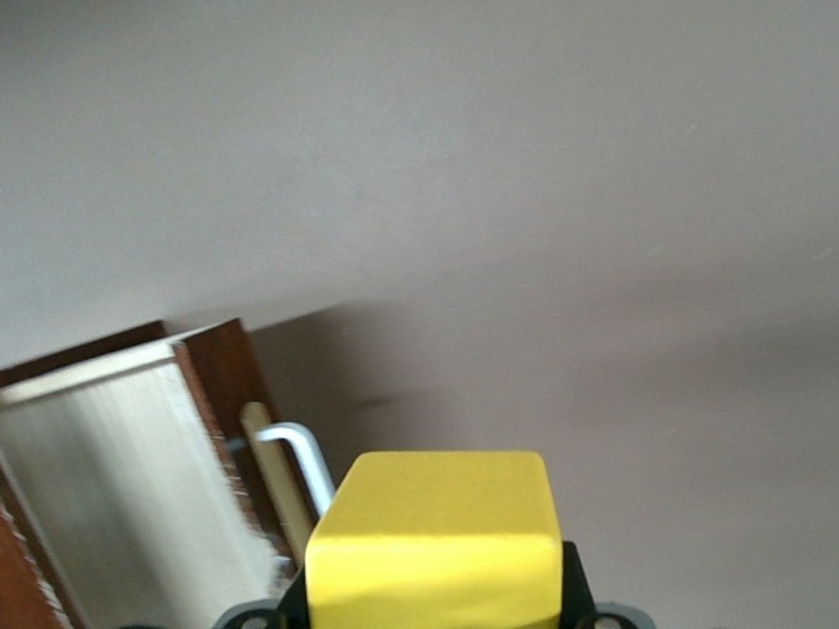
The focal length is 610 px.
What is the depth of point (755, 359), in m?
0.508
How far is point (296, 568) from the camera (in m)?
0.433
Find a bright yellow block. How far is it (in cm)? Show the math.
Location: (435, 556)
Endpoints: (309, 589), (559, 589)
Size in pixels = 559 - 309 = 250 px
Actual size ≈ 4.9 cm
Depth = focal length · actual size / size in pixels = 610 · 4.9 / 250 = 12.0 cm
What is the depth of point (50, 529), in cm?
50.1
